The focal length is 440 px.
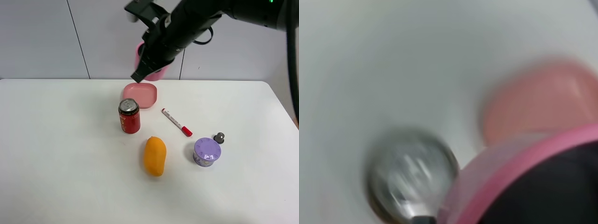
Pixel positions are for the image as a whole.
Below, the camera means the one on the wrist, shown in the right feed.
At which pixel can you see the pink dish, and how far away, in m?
(545, 100), 0.444 m

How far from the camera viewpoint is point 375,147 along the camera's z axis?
395 millimetres

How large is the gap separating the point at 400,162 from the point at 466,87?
0.100 meters

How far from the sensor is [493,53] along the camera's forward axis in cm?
44.7

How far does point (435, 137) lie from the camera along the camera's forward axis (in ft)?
1.339

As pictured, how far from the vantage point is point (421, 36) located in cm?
43.5

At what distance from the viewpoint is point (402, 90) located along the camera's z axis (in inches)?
16.38

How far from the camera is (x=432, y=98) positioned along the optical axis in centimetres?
42.0

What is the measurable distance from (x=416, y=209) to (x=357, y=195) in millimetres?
53

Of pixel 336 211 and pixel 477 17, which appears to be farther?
pixel 477 17

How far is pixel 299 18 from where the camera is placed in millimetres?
412

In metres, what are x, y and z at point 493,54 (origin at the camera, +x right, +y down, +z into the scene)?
(0.045, -0.057, 0.447)

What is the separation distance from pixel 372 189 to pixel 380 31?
152 mm

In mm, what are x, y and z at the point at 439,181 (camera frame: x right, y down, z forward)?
(-8, 63, 391)

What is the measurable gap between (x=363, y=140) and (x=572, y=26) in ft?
0.821

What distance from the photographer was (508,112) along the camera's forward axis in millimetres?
431

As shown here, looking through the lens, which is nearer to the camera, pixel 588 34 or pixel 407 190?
pixel 407 190
